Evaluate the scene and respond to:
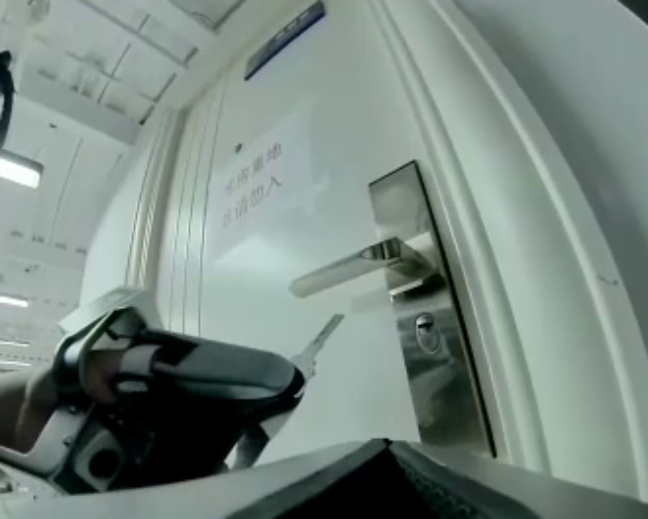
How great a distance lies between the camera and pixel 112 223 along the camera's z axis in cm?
142.5

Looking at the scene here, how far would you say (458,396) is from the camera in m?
0.227

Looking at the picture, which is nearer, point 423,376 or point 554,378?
point 554,378

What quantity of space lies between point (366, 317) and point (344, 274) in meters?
0.062

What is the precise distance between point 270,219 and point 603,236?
462 mm

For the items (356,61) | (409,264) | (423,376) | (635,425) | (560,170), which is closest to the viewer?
(635,425)

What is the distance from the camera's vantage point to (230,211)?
0.619 m

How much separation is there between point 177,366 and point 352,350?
8.53 inches

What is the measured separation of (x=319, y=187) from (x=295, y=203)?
0.049 m

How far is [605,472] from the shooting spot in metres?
0.107

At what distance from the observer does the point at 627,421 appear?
0.352 feet

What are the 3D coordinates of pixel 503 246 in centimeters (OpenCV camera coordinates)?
(14.2, -1.3, 21.0)

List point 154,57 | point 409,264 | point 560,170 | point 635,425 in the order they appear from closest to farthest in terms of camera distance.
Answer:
point 635,425, point 560,170, point 409,264, point 154,57

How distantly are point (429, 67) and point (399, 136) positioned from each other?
0.094 m

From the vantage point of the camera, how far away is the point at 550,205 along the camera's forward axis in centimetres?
18.2

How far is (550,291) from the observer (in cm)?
17.1

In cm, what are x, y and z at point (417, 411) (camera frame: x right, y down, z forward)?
(8.5, 14.5, 24.9)

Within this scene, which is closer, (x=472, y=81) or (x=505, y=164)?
(x=505, y=164)

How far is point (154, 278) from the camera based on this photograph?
0.818 metres

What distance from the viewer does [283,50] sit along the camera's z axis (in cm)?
74.2

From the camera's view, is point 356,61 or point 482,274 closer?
point 482,274

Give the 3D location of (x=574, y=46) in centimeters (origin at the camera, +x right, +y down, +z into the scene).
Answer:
(24.1, -23.5, 20.9)

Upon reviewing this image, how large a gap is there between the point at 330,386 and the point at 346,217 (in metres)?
0.216
